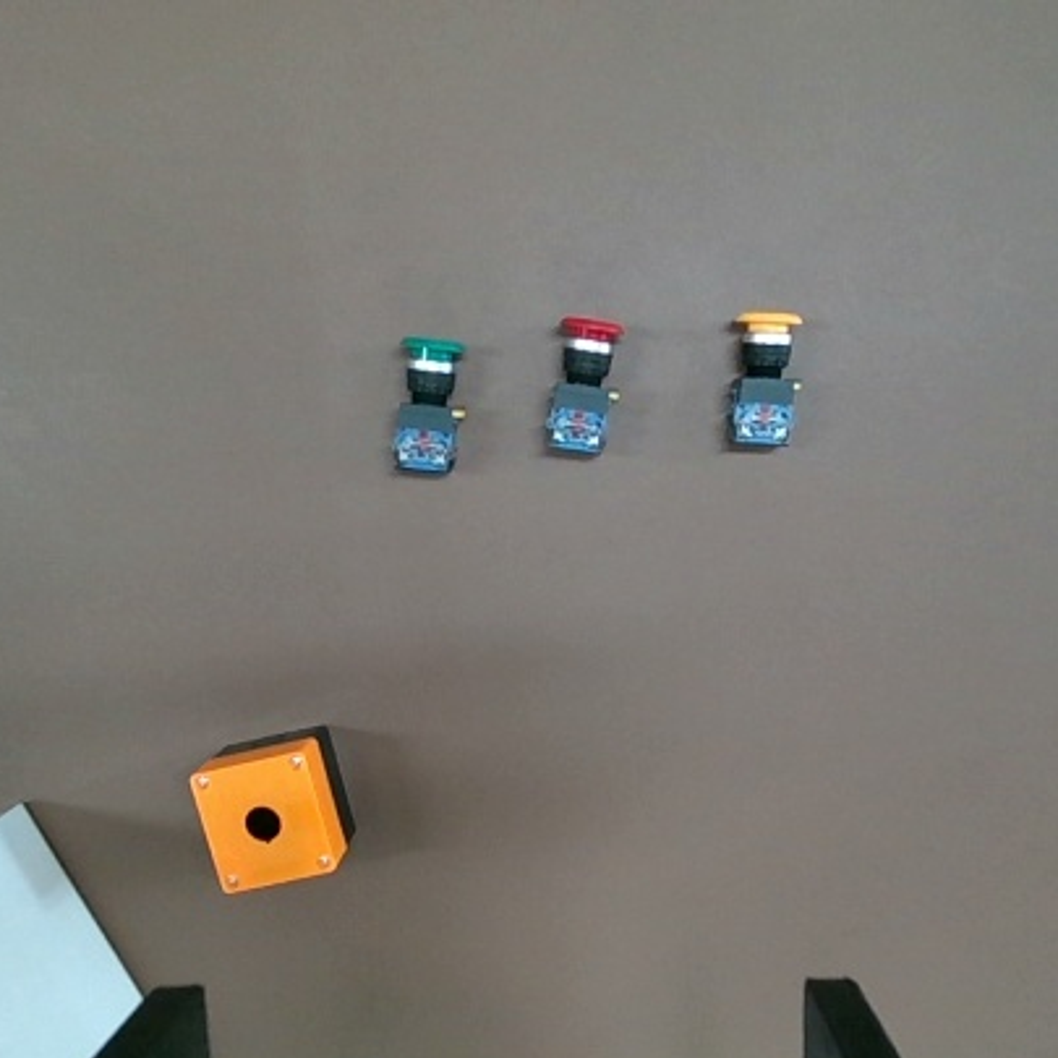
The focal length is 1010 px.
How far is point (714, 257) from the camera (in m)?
0.609
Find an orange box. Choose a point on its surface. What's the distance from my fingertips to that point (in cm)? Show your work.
Where the fingertips would meet: at (506, 998), depth: about 16.4 cm
Orange box: at (267, 795), depth: about 60.2 cm
Forward = object depth - fingertip depth = 60.2 - 16.4 = 43.8 cm
Right of the fingertips: about -17.1 cm
Down from the fingertips: about 3.8 cm
Distance = sqrt(forward^2 + right^2 + down^2) = sqrt(43.8^2 + (-17.1)^2 + 3.8^2) = 47.2 cm
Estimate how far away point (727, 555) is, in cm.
64.0
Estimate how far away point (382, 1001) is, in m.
0.693
